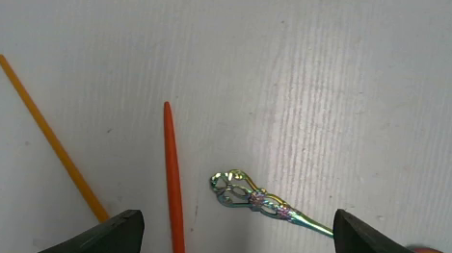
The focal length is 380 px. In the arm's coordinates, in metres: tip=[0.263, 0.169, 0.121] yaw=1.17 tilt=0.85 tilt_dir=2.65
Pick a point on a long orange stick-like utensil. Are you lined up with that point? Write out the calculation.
Long orange stick-like utensil: at (69, 168)
Spot straight below the gripper: (226, 195)
Gap right in the picture ≈ -0.103 m
Gap up in the picture ≈ 0.017 m
Picture right, in the arm's axes = (cos(yaw), sin(yaw)) = (cos(1.17), sin(1.17)) = (0.390, 0.921)
Picture up, in the arm's axes = (-sin(yaw), cos(yaw)) = (-0.921, 0.390)
Move = gap right · picture right + gap up · picture up = -0.103 · (0.390, 0.921) + 0.017 · (-0.921, 0.390) = (-0.056, -0.088) m
Goal = tip + move = (0.263, 0.169) + (-0.056, -0.088) = (0.207, 0.081) m
Distance to move = √((-0.056)² + (-0.088)²) = 0.104 m
Lined up (within 0.02 m)? 0.104 ≥ 0.02, so no
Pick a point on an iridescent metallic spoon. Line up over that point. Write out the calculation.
Iridescent metallic spoon: at (262, 199)
Spot straight below the gripper: (226, 195)
Gap right in the picture ≈ 0.025 m
Gap up in the picture ≈ -0.002 m
Picture right, in the arm's axes = (cos(yaw), sin(yaw)) = (cos(1.17), sin(1.17)) = (0.390, 0.921)
Picture up, in the arm's axes = (-sin(yaw), cos(yaw)) = (-0.921, 0.390)
Move = gap right · picture right + gap up · picture up = 0.025 · (0.390, 0.921) + (-0.002) · (-0.921, 0.390) = (0.012, 0.022) m
Goal = tip + move = (0.263, 0.169) + (0.012, 0.022) = (0.275, 0.191) m
Distance to move = √(0.012² + 0.022²) = 0.025 m
Lined up already (within 0.02 m)? 0.025 ≥ 0.02, so no
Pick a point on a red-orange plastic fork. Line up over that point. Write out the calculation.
Red-orange plastic fork: at (175, 230)
Spot straight below the gripper: (226, 195)
Gap right in the picture ≈ -0.034 m
Gap up in the picture ≈ -0.023 m
Picture right, in the arm's axes = (cos(yaw), sin(yaw)) = (cos(1.17), sin(1.17)) = (0.390, 0.921)
Picture up, in the arm's axes = (-sin(yaw), cos(yaw)) = (-0.921, 0.390)
Move = gap right · picture right + gap up · picture up = -0.034 · (0.390, 0.921) + (-0.023) · (-0.921, 0.390) = (0.008, -0.040) m
Goal = tip + move = (0.263, 0.169) + (0.008, -0.040) = (0.271, 0.129) m
Distance to move = √(0.008² + (-0.040)²) = 0.041 m
Lined up already (within 0.02 m)? 0.041 ≥ 0.02, so no
